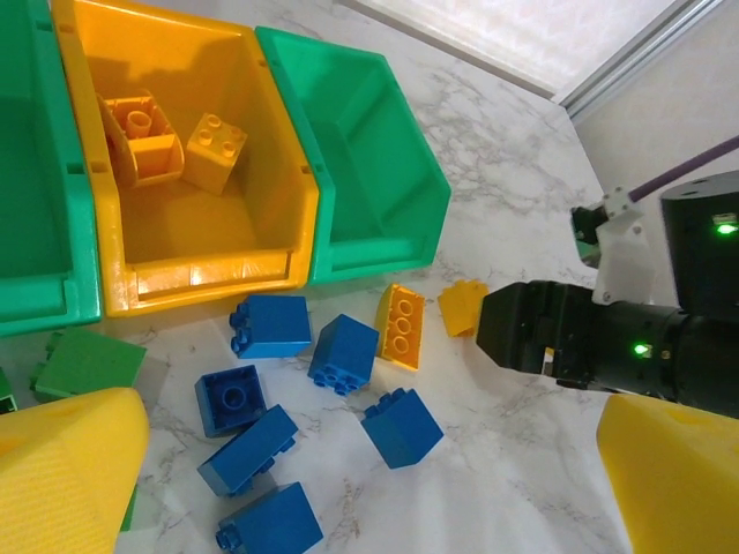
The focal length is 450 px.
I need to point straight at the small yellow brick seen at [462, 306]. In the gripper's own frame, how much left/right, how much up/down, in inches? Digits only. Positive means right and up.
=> [3, -5]
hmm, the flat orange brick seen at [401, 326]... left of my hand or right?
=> right
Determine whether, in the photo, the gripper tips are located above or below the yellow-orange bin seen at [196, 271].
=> below
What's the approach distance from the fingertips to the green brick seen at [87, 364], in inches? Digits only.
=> 4
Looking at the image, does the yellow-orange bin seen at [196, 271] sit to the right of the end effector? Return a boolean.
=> false
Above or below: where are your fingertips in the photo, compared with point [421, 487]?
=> above
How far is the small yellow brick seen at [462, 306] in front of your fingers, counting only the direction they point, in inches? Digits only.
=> 10
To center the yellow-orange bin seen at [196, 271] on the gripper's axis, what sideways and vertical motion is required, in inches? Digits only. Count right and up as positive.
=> [-4, -2]
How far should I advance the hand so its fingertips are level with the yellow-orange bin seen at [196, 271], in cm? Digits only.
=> 15
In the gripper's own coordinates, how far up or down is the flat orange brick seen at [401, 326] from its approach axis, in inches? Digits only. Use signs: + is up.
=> -5
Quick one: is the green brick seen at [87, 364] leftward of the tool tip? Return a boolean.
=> true
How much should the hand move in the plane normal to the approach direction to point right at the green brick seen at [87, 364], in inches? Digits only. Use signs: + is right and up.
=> [-5, -3]
